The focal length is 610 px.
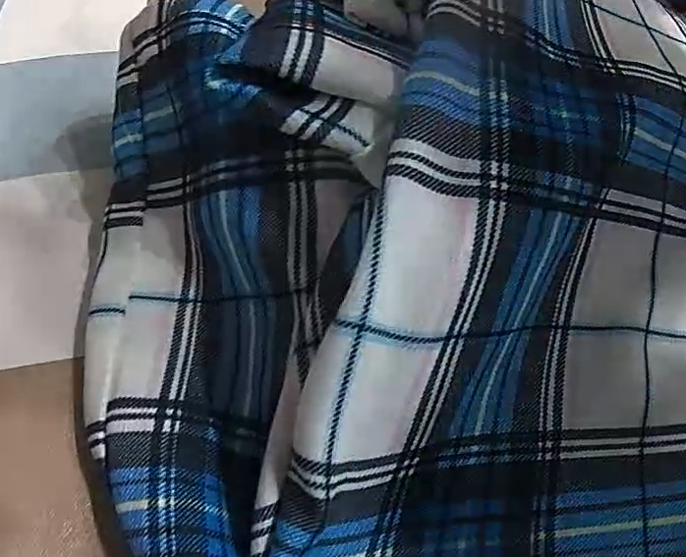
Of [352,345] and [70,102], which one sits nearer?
[352,345]

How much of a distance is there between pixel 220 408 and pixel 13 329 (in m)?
0.060

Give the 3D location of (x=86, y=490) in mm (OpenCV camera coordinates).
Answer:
(-58, 42, 120)

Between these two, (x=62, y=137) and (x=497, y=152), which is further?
(x=62, y=137)

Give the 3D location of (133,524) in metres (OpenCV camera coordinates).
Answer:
(-0.043, 0.045, 0.108)

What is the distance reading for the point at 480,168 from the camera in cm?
11.8

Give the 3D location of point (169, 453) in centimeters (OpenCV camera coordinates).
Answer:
(-3.6, 3.3, 11.6)

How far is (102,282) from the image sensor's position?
5.30 inches

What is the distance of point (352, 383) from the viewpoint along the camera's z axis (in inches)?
4.20

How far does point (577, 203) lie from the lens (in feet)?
0.402

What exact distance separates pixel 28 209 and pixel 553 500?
0.153 m

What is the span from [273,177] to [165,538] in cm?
7.8

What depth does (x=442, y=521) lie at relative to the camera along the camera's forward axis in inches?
4.42

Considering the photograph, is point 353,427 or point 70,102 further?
point 70,102

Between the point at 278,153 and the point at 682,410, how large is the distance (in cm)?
10.6

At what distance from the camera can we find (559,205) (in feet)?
0.399

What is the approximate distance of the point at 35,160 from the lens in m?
0.163

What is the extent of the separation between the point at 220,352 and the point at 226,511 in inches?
1.31

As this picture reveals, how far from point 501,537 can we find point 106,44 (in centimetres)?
20.2

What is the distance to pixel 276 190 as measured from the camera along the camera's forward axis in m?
0.134

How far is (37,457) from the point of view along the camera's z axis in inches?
4.74
